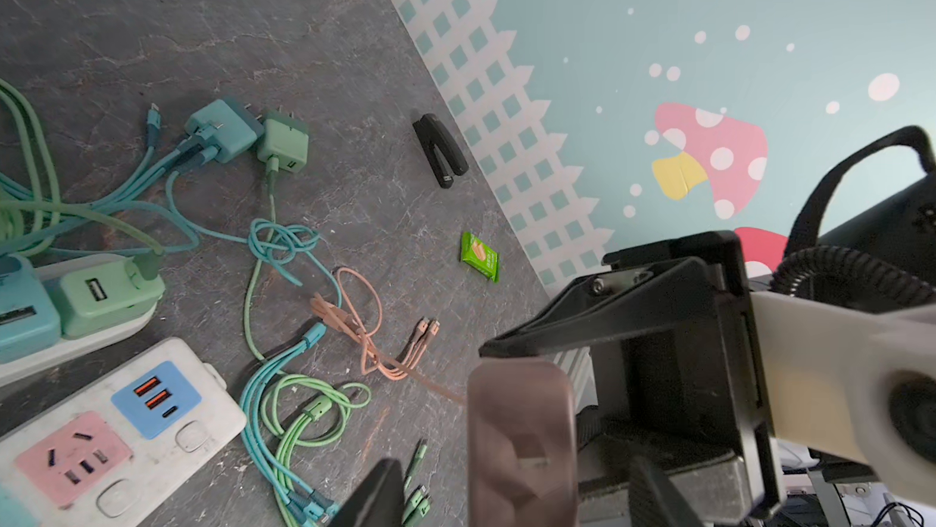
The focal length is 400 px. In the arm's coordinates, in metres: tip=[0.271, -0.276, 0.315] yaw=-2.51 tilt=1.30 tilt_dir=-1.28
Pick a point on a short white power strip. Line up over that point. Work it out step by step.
Short white power strip: at (39, 503)
Where the gripper would land: (485, 486)
Gap right in the picture ≈ -0.057 m
Gap up in the picture ≈ 0.015 m, ignoring height (the point only appears below the landing spot because of the viewpoint)
Picture right, in the arm's axes = (cos(yaw), sin(yaw)) = (cos(-2.51), sin(-2.51)) = (-0.807, -0.590)
Picture up, in the arm's axes = (-sin(yaw), cos(yaw)) = (0.590, -0.807)
Move = gap right × picture right + gap up × picture up = -0.057 × (-0.807, -0.590) + 0.015 × (0.590, -0.807) = (0.055, 0.022) m
Target = tip + move = (0.271, -0.276) + (0.055, 0.022) = (0.326, -0.254) m
Length of the move = √(0.055² + 0.022²) = 0.059 m
Lined up to begin with (within 0.02 m)? 0.059 ≥ 0.02, so no
